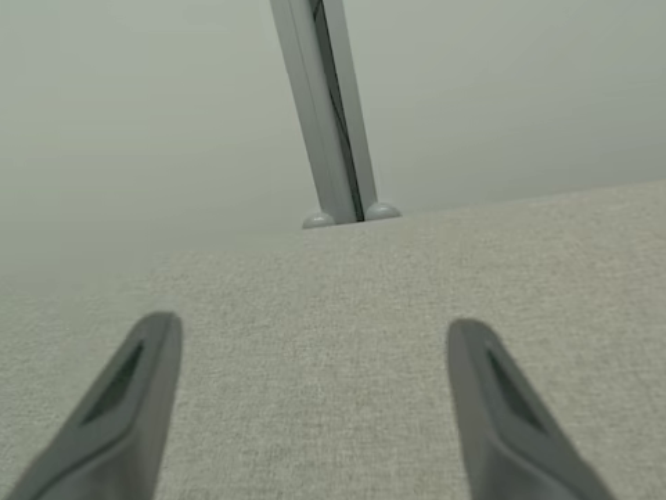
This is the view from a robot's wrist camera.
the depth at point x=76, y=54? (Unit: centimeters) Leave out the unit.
69.8

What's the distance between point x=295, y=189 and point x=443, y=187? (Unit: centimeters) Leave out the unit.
15.8

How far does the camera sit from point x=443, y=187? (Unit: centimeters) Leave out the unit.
72.2

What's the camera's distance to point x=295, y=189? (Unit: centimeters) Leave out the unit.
74.2

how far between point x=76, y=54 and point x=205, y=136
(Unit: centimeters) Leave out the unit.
15.0

